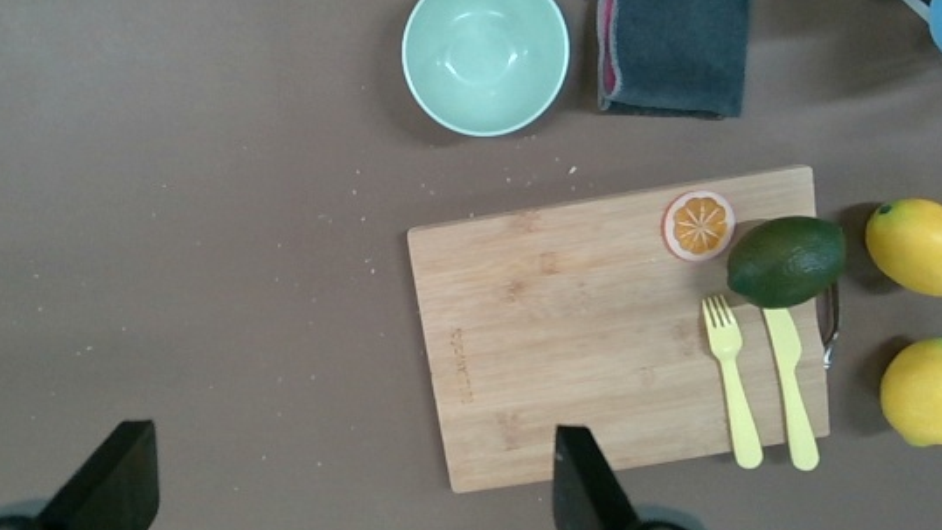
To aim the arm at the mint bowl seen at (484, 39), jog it 7.4 centimeters right and 13.7 centimeters up.
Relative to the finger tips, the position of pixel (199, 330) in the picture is higher.
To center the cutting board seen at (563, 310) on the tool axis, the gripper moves 14.3 centimeters right and 8.0 centimeters down.
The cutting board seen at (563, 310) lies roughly 41.7 centimeters from the fingertips.
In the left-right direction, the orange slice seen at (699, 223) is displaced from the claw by 24.8 centimeters right.
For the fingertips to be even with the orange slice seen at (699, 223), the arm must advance 37.3 centimeters.
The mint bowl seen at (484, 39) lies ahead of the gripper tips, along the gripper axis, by 37.3 centimeters.
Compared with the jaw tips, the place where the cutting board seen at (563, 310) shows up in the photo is higher.
